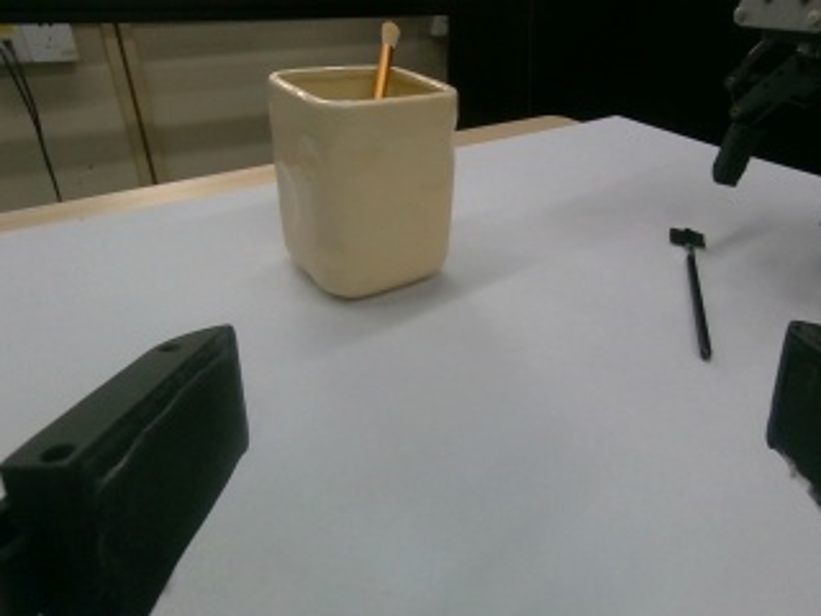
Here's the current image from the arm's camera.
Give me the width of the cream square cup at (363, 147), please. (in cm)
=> 9.6 cm
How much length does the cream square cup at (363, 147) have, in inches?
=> 5.4 in
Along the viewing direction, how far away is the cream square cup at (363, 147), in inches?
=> 10.4 in
